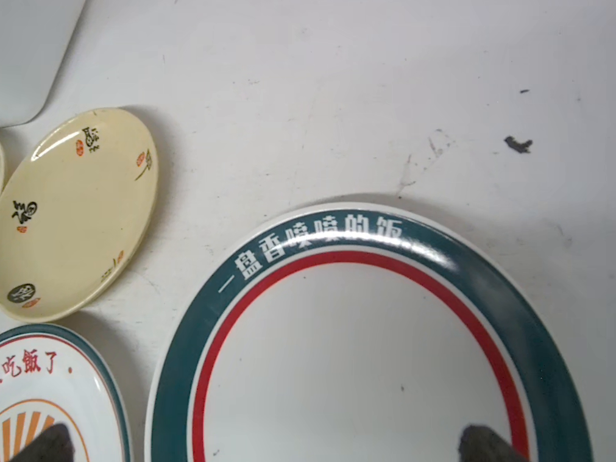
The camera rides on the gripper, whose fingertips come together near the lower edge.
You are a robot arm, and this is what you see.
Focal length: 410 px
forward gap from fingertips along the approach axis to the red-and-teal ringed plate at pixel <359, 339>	8.2cm
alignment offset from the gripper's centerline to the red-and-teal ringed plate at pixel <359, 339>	right 4.6cm, then down 4.6cm
